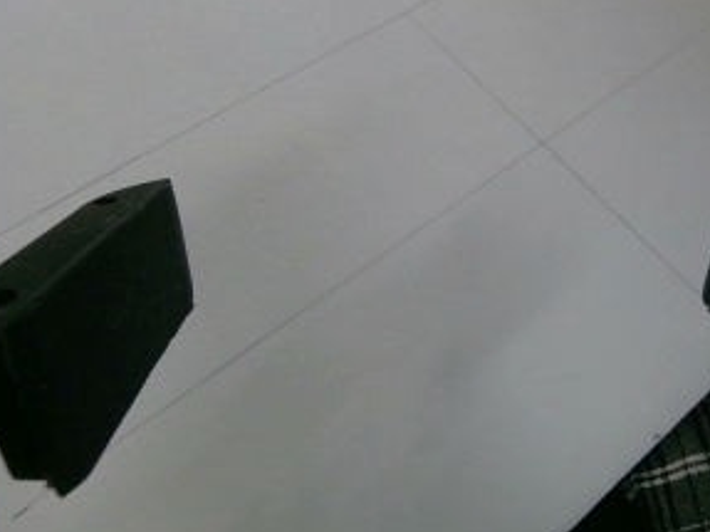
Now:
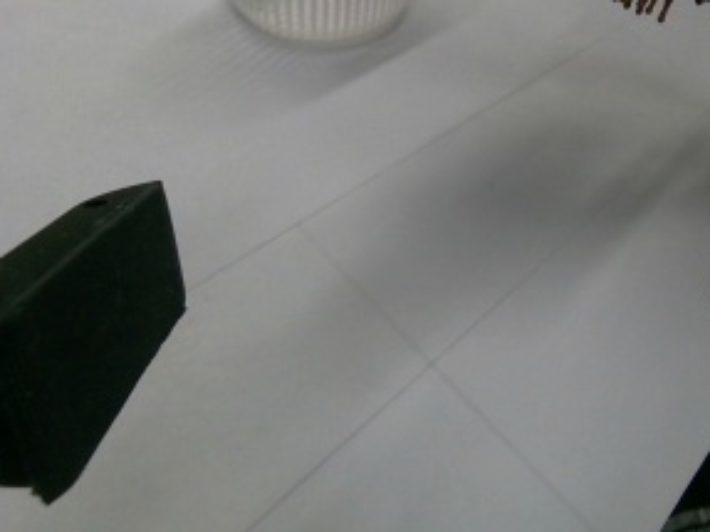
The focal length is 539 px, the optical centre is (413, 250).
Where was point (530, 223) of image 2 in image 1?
[659, 14]
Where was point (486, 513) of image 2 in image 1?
[595, 279]
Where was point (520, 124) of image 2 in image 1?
out of view
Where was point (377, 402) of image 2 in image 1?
[486, 173]
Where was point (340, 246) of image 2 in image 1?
[449, 33]
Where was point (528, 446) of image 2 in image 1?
[644, 224]
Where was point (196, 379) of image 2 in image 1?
[311, 145]
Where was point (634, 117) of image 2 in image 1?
out of view
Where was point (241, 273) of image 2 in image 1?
[351, 55]
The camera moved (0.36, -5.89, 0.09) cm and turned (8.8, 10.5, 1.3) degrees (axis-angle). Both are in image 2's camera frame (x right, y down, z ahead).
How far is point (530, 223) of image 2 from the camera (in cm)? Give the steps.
Same point in image 1: (659, 14)
Lens distortion: small
Without the rotation = (659, 14) rotated by (-8.8, -10.5, -1.3) degrees = (535, 114)
Disparity in y = 114 - 223 = -109 px
Pixels from centre = 114 - 250 = -136 px
Depth = (focal length × move down - pixels from centre × move ahead) / disparity = (539 × (-5.89) - (-136) × 0.09) / (-109) = (-3174.71 - (-12.24)) / (-109) = -3162.47 / (-109) = 29.0 cm
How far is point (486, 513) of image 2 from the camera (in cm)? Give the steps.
Same point in image 1: (595, 279)
Lens distortion: small
Without the rotation = (595, 279) rotated by (-8.8, -10.5, -1.3) degrees = (494, 357)
Disparity in y = 357 - 513 = -156 px
Pixels from centre = 357 - 250 = 107 px
Depth = (focal length × move down - pixels from centre × move ahead) / disparity = (539 × (-5.89) - 107 × 0.09) / (-156) = (-3174.71 - 9.63) / (-156) = -3184.34 / (-156) = 20.4 cm
